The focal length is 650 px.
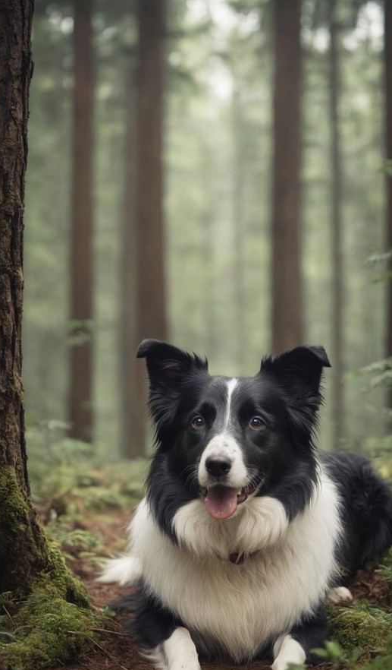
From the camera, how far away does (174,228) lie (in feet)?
98.2

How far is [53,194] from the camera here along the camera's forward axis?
22260 mm

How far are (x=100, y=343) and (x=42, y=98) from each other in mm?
11738

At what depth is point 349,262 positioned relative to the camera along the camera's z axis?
29184 millimetres

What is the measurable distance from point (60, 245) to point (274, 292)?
11383 millimetres

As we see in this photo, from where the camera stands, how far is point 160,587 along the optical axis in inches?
168

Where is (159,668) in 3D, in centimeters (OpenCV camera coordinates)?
(-22, 206, 393)

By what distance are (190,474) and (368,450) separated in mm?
5533

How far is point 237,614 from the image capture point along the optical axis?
4091 millimetres

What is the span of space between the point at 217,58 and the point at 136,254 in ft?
26.5

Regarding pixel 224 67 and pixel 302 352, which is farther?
pixel 224 67

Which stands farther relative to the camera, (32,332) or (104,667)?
(32,332)

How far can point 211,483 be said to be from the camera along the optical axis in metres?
3.81

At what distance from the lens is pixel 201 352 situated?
3742cm

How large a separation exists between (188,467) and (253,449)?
455 mm

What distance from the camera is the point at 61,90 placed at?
19.0 metres

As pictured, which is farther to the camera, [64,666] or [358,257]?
[358,257]

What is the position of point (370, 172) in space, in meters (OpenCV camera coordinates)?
(6.36, -5.92, 23.70)

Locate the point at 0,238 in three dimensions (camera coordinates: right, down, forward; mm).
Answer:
(-1224, -599, 4061)

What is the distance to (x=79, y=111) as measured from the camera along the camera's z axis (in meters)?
14.7

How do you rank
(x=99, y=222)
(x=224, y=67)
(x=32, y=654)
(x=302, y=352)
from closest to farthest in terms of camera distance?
(x=32, y=654) → (x=302, y=352) → (x=224, y=67) → (x=99, y=222)

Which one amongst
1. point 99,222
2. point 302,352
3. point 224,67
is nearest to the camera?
point 302,352

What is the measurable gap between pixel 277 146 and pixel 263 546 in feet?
35.0
